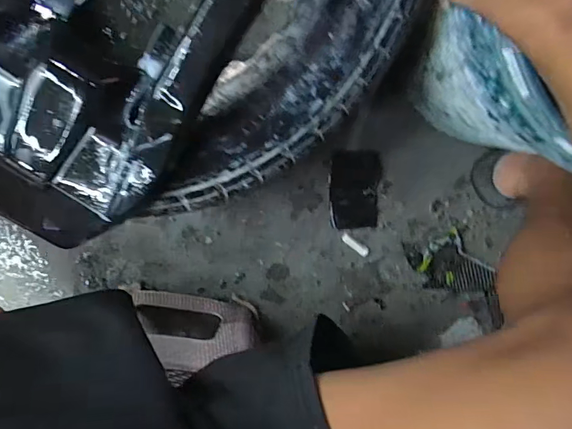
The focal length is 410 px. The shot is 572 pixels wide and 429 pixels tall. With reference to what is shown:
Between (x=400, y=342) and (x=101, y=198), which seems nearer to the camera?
(x=101, y=198)

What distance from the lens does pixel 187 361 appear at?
1.558 feet

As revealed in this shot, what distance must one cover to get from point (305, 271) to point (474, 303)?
26.9 centimetres

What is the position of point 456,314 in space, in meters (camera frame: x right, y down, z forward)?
(0.267, 0.157, 0.655)

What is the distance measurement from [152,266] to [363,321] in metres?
0.34

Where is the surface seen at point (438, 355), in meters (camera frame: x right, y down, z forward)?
(0.126, 0.117, 0.345)

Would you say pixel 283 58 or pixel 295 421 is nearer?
pixel 295 421

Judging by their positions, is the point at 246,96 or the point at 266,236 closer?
the point at 246,96

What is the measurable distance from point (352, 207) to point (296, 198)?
85mm

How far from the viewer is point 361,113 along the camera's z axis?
602 mm

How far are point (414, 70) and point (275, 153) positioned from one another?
247mm

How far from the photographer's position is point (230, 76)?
38.4cm

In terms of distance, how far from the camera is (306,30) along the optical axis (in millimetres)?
373

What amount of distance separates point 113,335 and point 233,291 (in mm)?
223

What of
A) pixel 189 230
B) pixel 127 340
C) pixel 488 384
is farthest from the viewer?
pixel 189 230

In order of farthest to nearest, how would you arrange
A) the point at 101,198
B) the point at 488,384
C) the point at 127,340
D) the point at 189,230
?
the point at 189,230 > the point at 127,340 > the point at 101,198 > the point at 488,384

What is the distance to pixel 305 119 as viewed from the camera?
1.207 feet

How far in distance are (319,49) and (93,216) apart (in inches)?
9.93

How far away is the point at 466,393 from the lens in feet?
1.03

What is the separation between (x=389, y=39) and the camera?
1.193ft

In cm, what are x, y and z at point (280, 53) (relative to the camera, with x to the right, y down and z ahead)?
(-0.5, -14.7, 37.7)

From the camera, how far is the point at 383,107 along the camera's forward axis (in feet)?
1.92

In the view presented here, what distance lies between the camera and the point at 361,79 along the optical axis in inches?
14.48
